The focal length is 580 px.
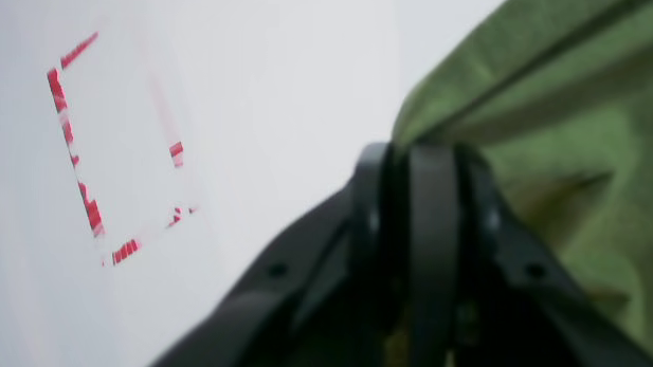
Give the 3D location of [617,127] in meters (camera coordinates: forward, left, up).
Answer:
(0.178, -0.096, 0.019)

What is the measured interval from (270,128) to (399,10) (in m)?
0.09

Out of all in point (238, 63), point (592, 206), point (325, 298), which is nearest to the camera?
point (325, 298)

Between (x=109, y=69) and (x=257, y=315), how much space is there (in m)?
0.36

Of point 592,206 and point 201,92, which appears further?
point 201,92

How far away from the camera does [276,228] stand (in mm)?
298

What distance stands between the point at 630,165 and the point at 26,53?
428mm

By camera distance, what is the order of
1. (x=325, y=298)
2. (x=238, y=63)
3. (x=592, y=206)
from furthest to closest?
(x=238, y=63), (x=592, y=206), (x=325, y=298)

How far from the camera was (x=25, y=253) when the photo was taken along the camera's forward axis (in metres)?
0.42

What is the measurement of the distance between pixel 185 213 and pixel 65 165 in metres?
0.12

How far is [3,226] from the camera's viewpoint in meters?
0.44

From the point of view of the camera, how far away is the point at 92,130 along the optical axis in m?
0.40

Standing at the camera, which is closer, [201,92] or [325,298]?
[325,298]

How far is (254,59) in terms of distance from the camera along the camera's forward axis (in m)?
0.33

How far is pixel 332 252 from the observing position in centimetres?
9.3

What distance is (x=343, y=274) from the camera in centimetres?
8.8

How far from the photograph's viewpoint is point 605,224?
17.9 centimetres

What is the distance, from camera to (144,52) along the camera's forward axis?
381 mm

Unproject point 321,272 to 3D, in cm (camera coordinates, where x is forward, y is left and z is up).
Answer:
(8.9, 0.0, -1.4)

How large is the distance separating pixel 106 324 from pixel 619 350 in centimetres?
34.2

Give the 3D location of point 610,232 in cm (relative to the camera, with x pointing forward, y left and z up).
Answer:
(17.9, -9.4, -1.6)

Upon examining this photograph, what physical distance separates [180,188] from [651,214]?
0.825 feet
